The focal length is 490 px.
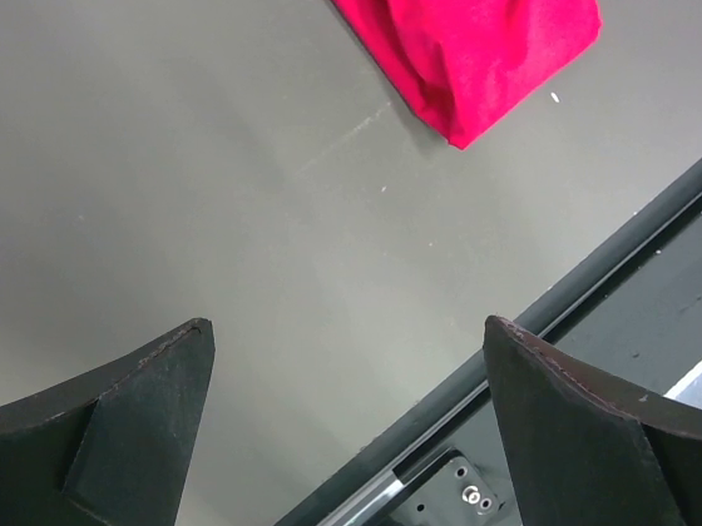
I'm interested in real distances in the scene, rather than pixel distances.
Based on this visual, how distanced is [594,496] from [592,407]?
15 mm

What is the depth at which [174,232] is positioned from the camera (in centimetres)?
28.5

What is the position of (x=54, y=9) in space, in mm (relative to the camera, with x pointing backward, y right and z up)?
(-248, -153, 131)

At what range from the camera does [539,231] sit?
0.362 metres

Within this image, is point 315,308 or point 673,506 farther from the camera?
point 315,308

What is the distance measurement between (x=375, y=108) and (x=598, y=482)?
0.869 feet

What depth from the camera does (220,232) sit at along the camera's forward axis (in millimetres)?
293

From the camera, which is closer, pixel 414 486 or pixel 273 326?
pixel 273 326

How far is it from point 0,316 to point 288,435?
0.615ft

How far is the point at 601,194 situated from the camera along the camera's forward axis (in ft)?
1.223

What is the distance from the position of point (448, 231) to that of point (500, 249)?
4.6 cm

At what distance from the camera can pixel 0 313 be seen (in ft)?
0.869

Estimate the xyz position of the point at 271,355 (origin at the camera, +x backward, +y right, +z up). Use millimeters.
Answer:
(-317, -52, -60)

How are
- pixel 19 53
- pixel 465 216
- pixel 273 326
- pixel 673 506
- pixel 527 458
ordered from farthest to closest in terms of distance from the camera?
pixel 465 216
pixel 273 326
pixel 19 53
pixel 527 458
pixel 673 506

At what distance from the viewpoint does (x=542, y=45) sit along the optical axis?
293mm

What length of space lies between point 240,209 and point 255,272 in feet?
0.130

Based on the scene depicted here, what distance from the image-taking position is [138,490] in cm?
9.7

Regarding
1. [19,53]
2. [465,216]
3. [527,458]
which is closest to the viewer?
[527,458]

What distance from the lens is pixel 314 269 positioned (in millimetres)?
315

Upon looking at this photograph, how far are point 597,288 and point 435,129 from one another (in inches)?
7.76

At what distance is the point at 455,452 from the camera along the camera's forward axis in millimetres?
373

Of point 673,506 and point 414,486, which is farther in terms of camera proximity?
point 414,486

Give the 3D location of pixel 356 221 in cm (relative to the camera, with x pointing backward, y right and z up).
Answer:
(-31.8, 0.4, 2.7)
